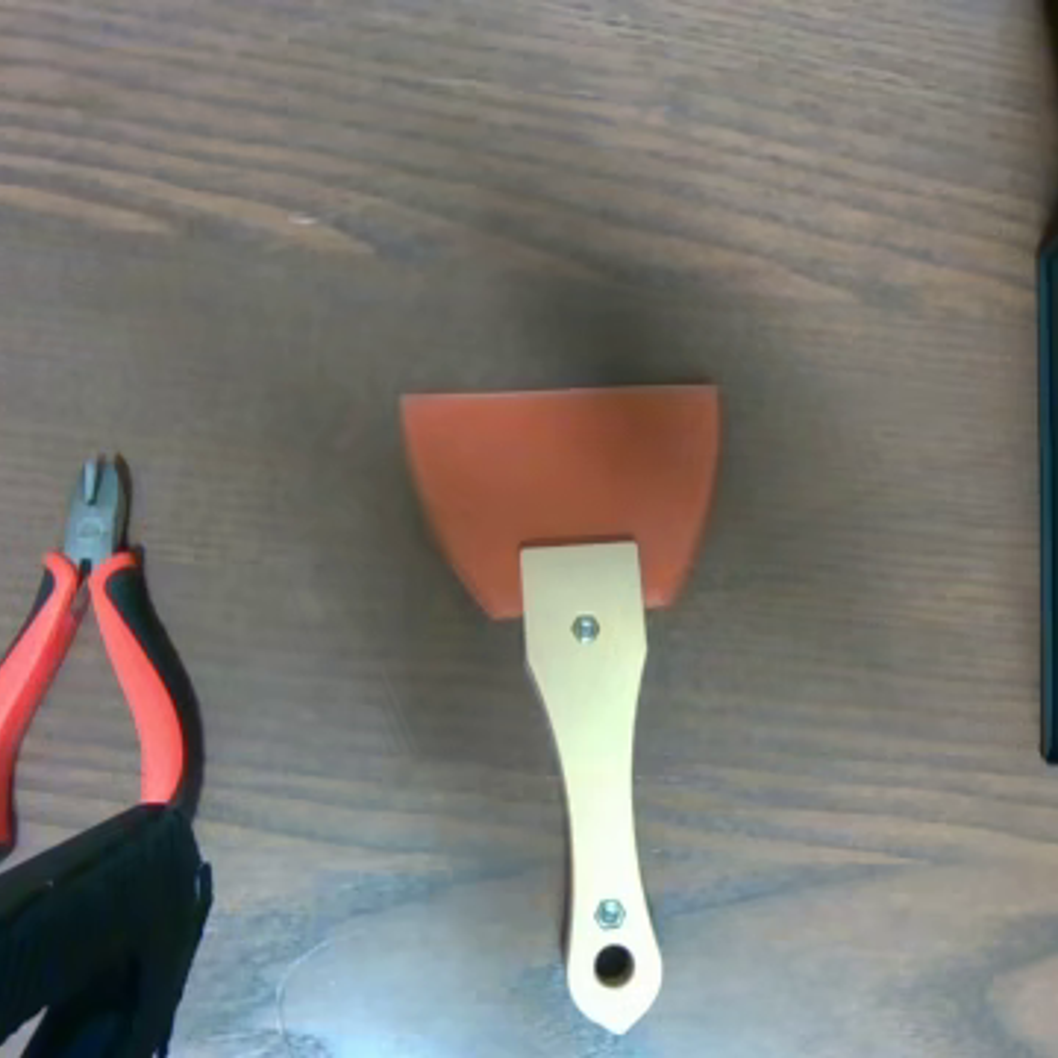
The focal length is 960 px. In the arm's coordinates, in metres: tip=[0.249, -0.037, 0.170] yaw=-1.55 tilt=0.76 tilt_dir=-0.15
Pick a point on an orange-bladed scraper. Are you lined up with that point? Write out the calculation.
Orange-bladed scraper: at (562, 471)
Where the gripper would land if it went straight down: (564, 837)
Offset right in the picture: about -0.005 m
Offset up in the picture: about 0.103 m
Picture right, in the arm's axes = (cos(yaw), sin(yaw)) = (cos(-1.55), sin(-1.55)) = (0.021, -1.000)
Picture up, in the arm's axes = (-sin(yaw), cos(yaw)) = (1.000, 0.021)
Move = offset right * picture right + offset up * picture up = -0.005 * (0.021, -1.000) + 0.103 * (1.000, 0.021) = (0.103, 0.007) m
New position = tip + move = (0.249, -0.037) + (0.103, 0.007) = (0.352, -0.030) m
Distance to move = sqrt(0.103^2 + 0.007^2) = 0.103 m
Lined up (within 0.02 m)? 0.103 >= 0.02, so no
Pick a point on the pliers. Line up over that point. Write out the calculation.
Pliers: at (92, 562)
Where the gripper would land if it went straight down: (564, 837)
Offset right in the picture: about -0.131 m
Offset up in the picture: about 0.070 m
Picture right, in the arm's axes = (cos(yaw), sin(yaw)) = (cos(-1.55), sin(-1.55)) = (0.021, -1.000)
Picture up, in the arm's axes = (-sin(yaw), cos(yaw)) = (1.000, 0.021)
Move = offset right * picture right + offset up * picture up = -0.131 * (0.021, -1.000) + 0.070 * (1.000, 0.021) = (0.067, 0.132) m
New position = tip + move = (0.249, -0.037) + (0.067, 0.132) = (0.316, 0.095) m
Distance to move = sqrt(0.067^2 + 0.132^2) = 0.148 m
Lined up already (within 0.02 m)? 0.148 >= 0.02, so no
